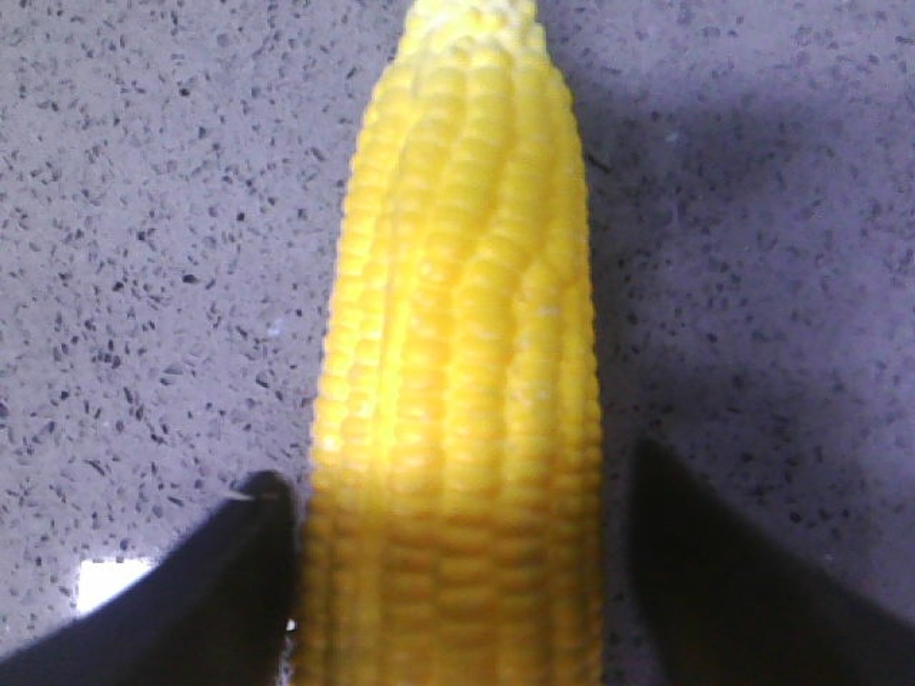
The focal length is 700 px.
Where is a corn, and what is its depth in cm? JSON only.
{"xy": [452, 522], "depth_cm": 10.1}
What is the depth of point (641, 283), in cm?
15.2
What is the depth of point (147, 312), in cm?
15.6
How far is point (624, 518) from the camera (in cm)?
14.6
